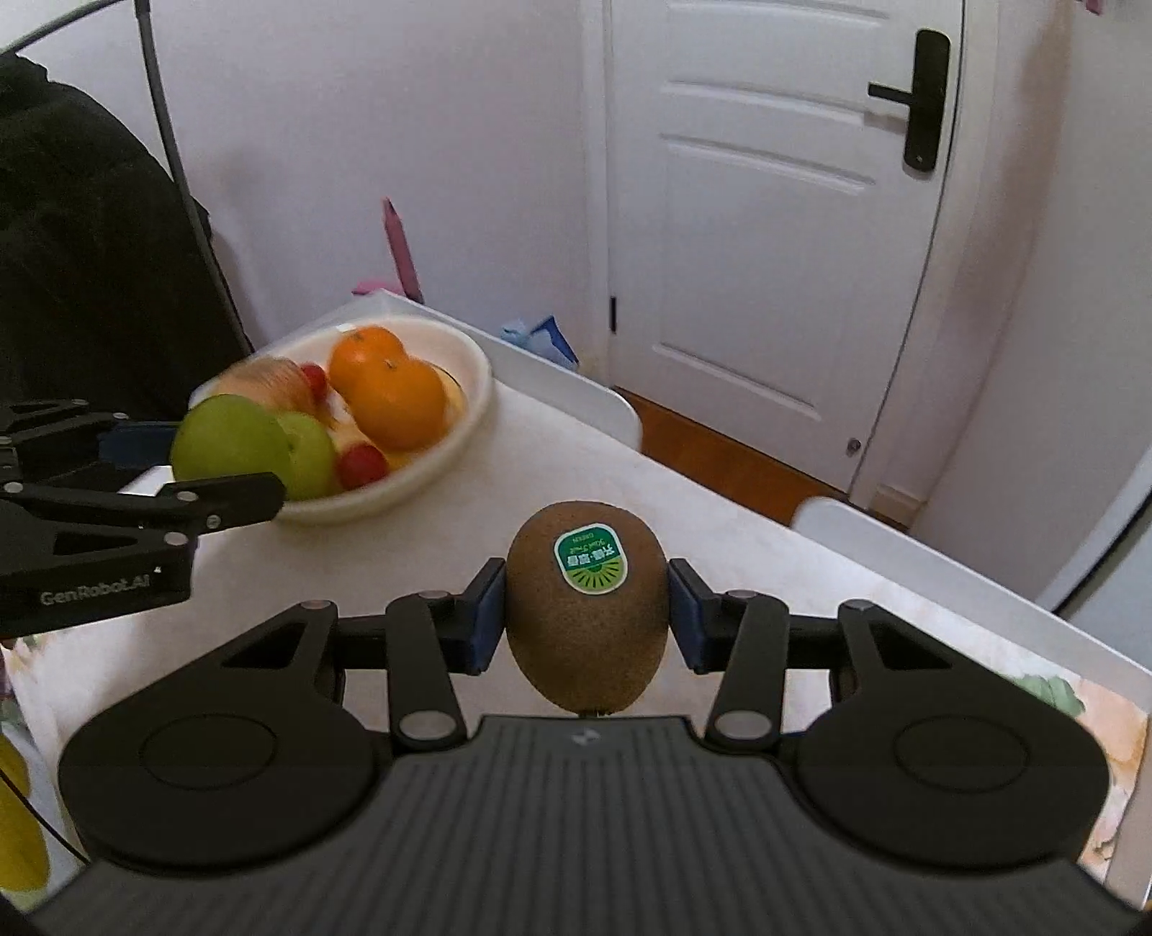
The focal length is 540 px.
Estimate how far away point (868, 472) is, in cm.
118.9
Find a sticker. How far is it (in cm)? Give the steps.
Pixel: (594, 564)
Opposite edges: (562, 573), (622, 548)
Size in pixels = √((622 - 562)² + (573 - 548)²) = 65 px
Real size ≈ 1.6 cm
Depth = focal length · real size / size in pixels = 540 · 1.6 / 65 = 13.3 cm
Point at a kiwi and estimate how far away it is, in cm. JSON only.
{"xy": [585, 625], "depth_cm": 11.8}
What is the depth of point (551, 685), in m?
0.123
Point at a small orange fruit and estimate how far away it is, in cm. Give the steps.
Pixel: (397, 404)
Opposite edges: (389, 361), (406, 451)
Size in pixels = √((406 - 389)² + (451 - 361)²) = 92 px
Real size ≈ 5.6 cm
Depth = focal length · real size / size in pixels = 540 · 5.6 / 92 = 32.9 cm
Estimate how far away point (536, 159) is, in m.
1.085
